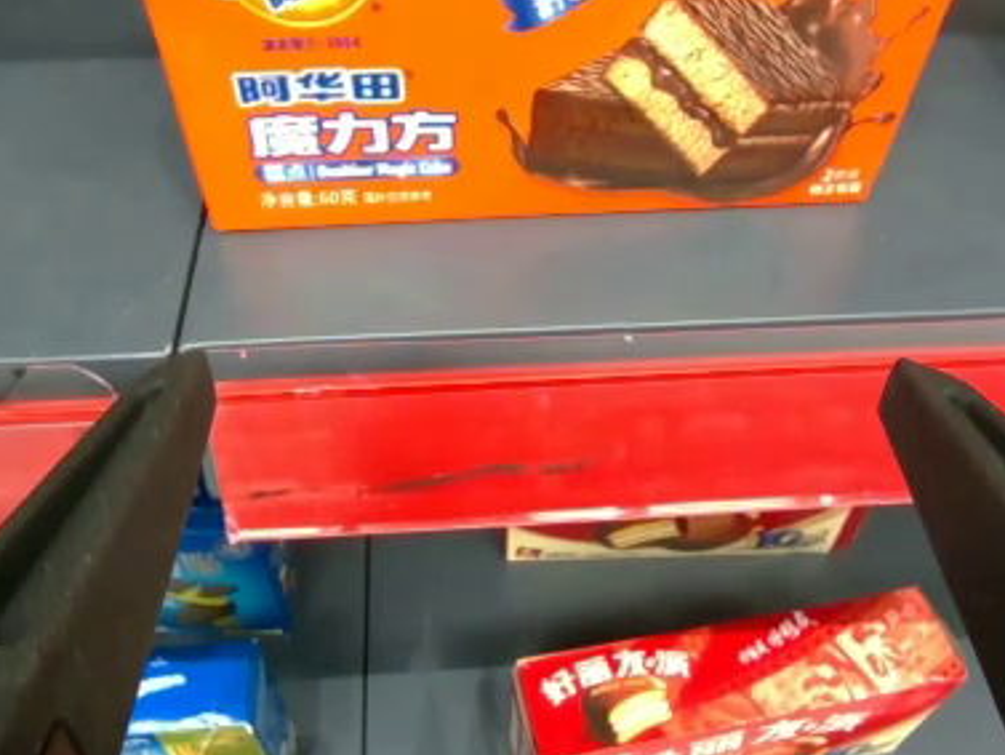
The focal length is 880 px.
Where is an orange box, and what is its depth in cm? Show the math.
Location: (433, 76)
Endpoints: (171, 80), (915, 80)
Size in the image = 915 - 171 = 744 px
True size ≈ 17.1 cm
Distance from the camera = focal length · true size / size in the image = 880 · 17.1 / 744 = 20.2 cm
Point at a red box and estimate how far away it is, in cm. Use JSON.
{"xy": [670, 716], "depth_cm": 43.6}
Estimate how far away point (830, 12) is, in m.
0.191
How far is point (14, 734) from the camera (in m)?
0.069
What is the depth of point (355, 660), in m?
0.555
